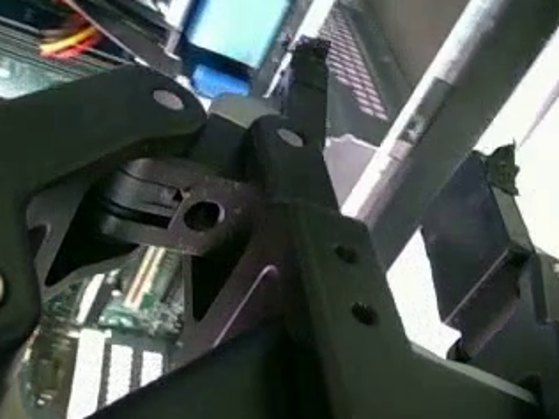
> What's the distance from my viewpoint to the surface at column 183, row 144? No need to be exact.
approximately 11 centimetres
> In three-dimensional space, how far apart are the surface at column 517, row 68 and the surface at column 9, row 285? No need to be exact.
approximately 18 centimetres
> Report the depth value at the surface at column 9, row 285. No need to be exact.
approximately 7 centimetres
> The surface at column 273, row 117 closer than the surface at column 349, row 227?
no
> Depth comparison between the surface at column 112, row 82 and the surface at column 517, row 68: which is farther?
the surface at column 517, row 68
> What depth would a depth sensor at the camera report for the surface at column 430, row 184? No need to be exact.
approximately 24 centimetres
> Could you work out the distance between the surface at column 112, row 82 and the surface at column 349, row 227? No need to be exact.
approximately 4 centimetres
> What is the true 3D distance from the surface at column 273, row 117 to the surface at column 430, row 184? No need to be exact.
approximately 13 centimetres
